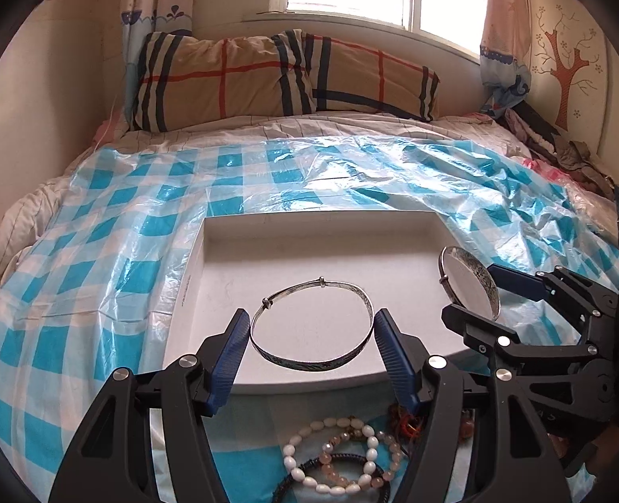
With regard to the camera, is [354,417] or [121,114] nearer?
[354,417]

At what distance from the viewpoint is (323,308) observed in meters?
0.223

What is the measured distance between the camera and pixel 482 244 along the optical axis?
275mm

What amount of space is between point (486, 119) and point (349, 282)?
48.12 inches

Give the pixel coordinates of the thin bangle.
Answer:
(312, 358)

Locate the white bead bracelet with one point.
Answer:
[332, 453]

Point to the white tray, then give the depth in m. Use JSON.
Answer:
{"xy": [193, 270], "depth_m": 0.223}

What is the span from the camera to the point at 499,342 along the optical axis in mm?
79

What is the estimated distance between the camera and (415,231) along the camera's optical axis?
0.974 ft

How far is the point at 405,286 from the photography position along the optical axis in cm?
24.6

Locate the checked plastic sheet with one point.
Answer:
(93,246)

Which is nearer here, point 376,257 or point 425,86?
point 376,257

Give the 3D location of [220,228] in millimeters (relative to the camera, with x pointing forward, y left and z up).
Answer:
(266, 102, 26)

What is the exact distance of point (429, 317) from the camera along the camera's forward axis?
0.217 meters

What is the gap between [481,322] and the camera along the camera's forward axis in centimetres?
10.7

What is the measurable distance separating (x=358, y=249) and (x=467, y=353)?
16.7 cm

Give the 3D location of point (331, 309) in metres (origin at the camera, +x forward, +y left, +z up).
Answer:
(0.222, -0.020, -0.054)

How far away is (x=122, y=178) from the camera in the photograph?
16.60 inches

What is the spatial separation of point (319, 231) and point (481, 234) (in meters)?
0.240

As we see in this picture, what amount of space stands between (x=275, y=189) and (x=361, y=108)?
60.0 centimetres

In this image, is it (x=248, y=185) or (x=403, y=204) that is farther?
(x=248, y=185)
